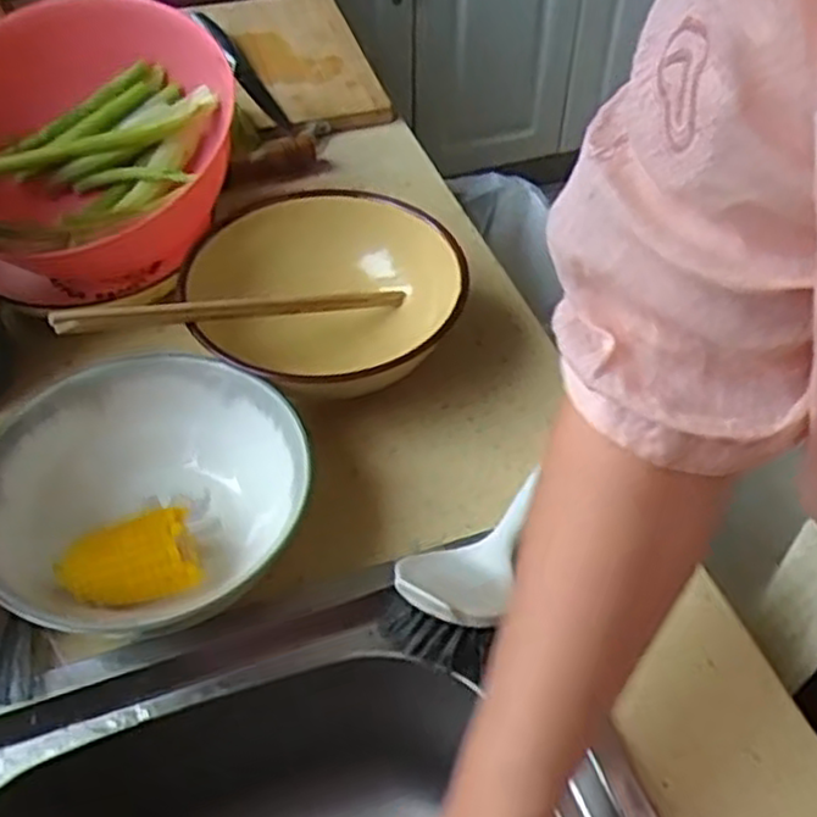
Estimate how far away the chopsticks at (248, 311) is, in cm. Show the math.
Opposite edges: (48, 324), (406, 293)
Physical span ≈ 22.3 cm
Span in the image = √((406 − 48)² + (324 − 293)²) = 359 px
Focal length ≈ 870 px
Distance = focal length × physical span ÷ span in the image = 870 × 22.3 ÷ 359 = 54.0 cm
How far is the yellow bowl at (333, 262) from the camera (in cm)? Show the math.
Opposite edges: (178, 290), (469, 290)
Physical span ≈ 19.1 cm
Span in the image = 469 − 178 = 291 px
Distance = focal length × physical span ÷ span in the image = 870 × 19.1 ÷ 291 = 57.1 cm
